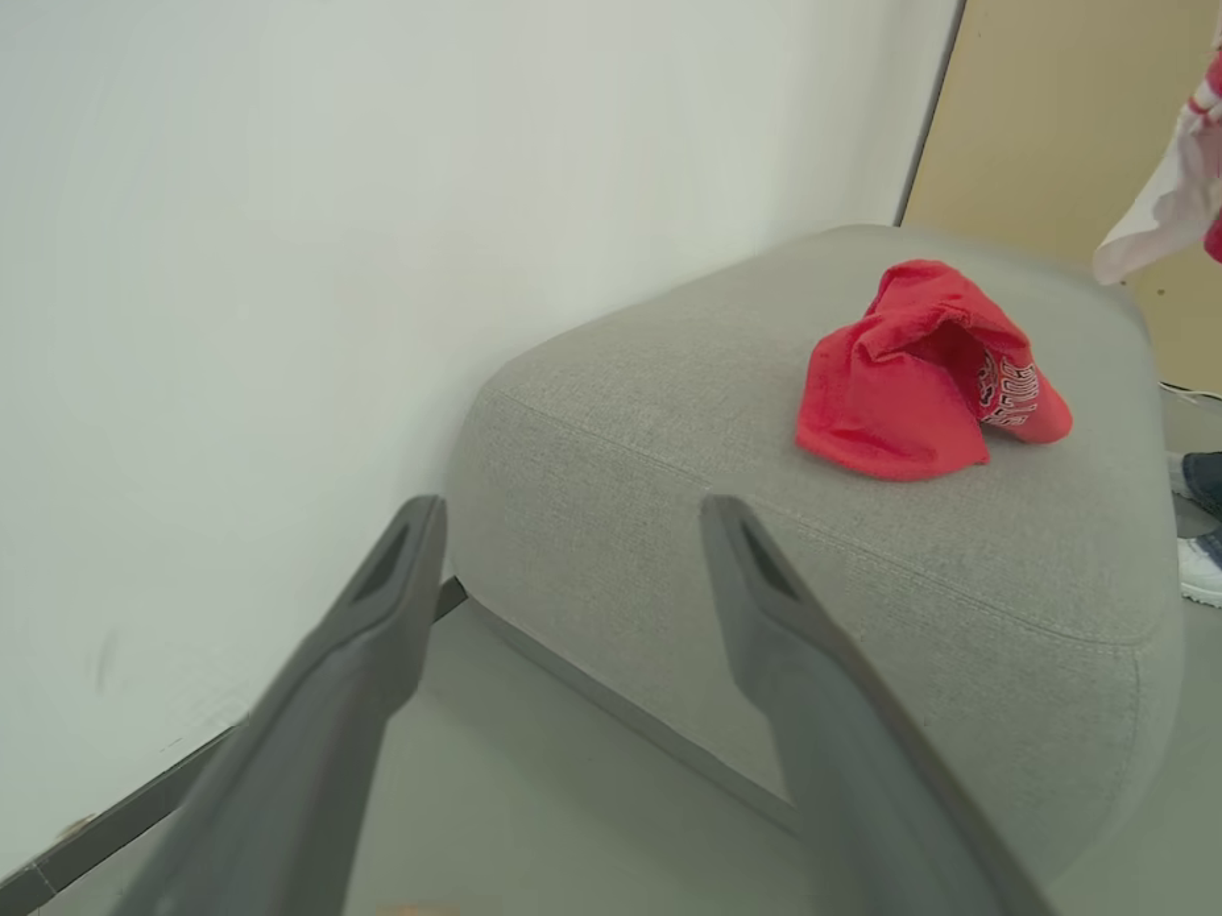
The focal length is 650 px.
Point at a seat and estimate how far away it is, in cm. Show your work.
Pixel: (667, 402)
Edges: (466, 413), (1180, 610)
Apparent size = √((1180 - 466)² + (610 - 413)²) = 741 px
Actual size ≈ 54.1 cm
Distance = focal length × actual size / apparent size = 650 × 54.1 / 741 = 47.5 cm
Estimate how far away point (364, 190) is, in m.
0.486
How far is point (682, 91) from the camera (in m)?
0.765
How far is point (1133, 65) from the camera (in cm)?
150.8
